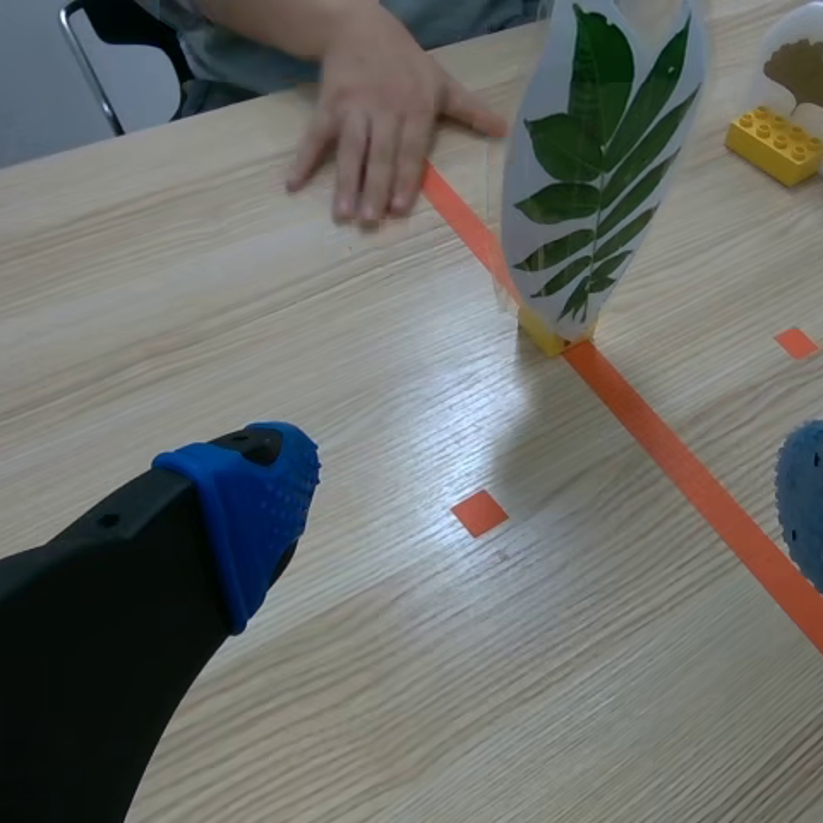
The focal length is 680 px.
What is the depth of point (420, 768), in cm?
26.3
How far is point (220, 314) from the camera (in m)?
0.39
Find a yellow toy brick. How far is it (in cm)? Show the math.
Position in the image: (765, 138)
Opposite edges: (737, 120), (815, 170)
Apparent span = √((815 - 737)² + (170 - 120)²) = 93 px
Actual span ≈ 6.7 cm
Depth = focal length · actual span / apparent span = 680 · 6.7 / 93 = 49.0 cm
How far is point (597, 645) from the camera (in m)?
0.29
